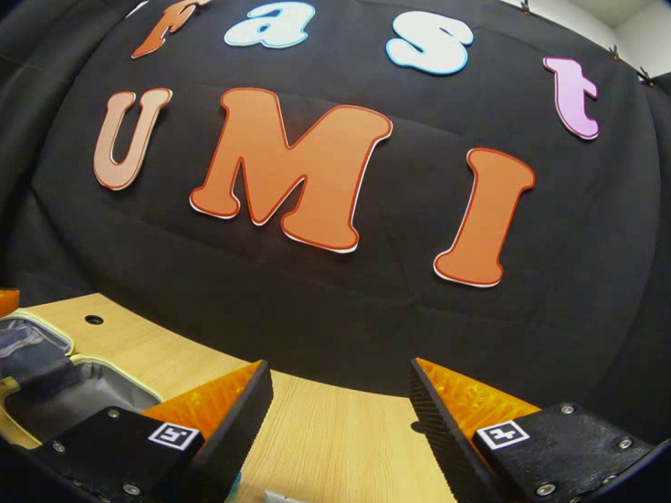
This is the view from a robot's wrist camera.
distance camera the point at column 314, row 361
~61.9 cm
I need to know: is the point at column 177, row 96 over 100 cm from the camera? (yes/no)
No
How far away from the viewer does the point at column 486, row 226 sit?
~51.1 cm
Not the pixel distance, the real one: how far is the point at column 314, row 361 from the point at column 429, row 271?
~33.8 cm
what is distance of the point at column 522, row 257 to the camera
~51.6 cm
